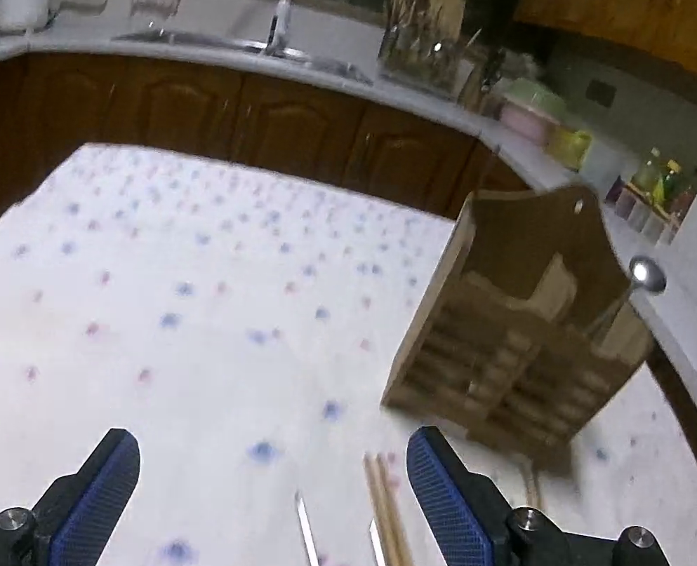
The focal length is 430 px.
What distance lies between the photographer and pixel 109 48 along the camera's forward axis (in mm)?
969

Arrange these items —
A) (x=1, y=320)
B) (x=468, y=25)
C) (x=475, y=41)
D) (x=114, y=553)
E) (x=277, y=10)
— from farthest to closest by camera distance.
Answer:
(x=468, y=25), (x=475, y=41), (x=277, y=10), (x=1, y=320), (x=114, y=553)

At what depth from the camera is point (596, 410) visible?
0.249m

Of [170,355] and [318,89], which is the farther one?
[318,89]

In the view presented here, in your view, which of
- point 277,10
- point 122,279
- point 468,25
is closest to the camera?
point 122,279

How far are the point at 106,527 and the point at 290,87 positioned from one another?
3.973 ft

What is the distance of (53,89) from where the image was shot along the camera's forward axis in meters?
0.996

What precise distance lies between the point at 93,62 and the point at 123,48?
102 mm

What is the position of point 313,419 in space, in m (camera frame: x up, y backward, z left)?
(-0.085, -0.262, 0.021)

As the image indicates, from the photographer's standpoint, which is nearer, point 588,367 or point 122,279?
point 588,367

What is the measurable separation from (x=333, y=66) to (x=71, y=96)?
870 millimetres

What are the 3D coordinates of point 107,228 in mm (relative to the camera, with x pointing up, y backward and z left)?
(54, -347, 215)

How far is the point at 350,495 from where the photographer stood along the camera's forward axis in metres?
0.226

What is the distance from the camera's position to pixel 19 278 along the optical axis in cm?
26.0

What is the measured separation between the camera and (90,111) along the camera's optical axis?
1064 mm

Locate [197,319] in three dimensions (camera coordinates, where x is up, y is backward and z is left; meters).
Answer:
(-0.026, -0.298, 0.108)

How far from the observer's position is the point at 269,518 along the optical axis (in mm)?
199

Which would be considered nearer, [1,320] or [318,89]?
[1,320]

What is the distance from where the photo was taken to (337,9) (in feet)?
4.691

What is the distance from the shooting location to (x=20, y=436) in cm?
17.3

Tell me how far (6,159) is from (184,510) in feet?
4.434

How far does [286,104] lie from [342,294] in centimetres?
93.9

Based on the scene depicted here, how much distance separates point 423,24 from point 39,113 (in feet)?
4.339
